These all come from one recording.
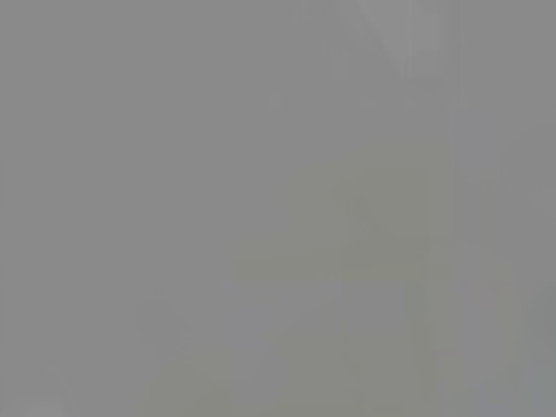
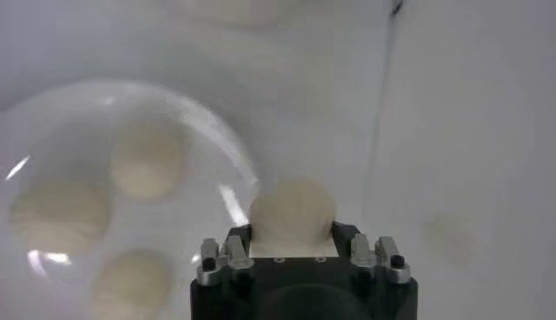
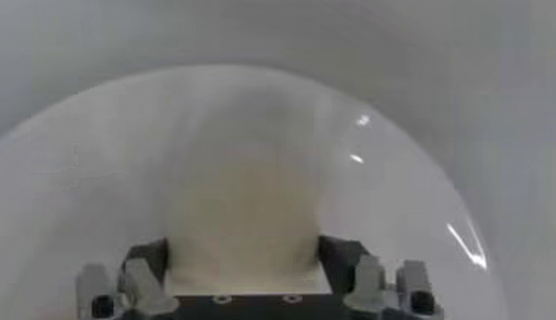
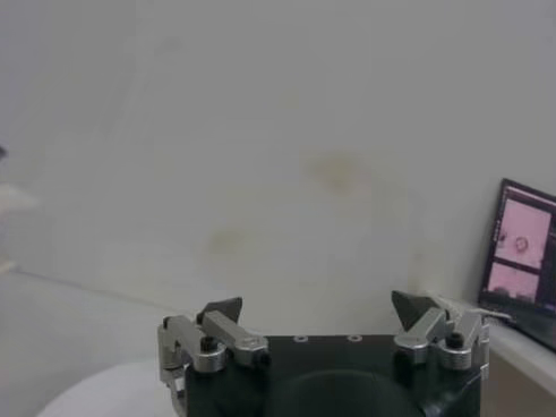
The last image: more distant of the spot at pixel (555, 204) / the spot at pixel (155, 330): the spot at pixel (555, 204)
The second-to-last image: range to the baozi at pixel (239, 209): 24.3 centimetres
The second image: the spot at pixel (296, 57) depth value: 43.5 centimetres
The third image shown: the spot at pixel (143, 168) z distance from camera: 22.2 centimetres
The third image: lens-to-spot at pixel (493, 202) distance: 30.3 centimetres
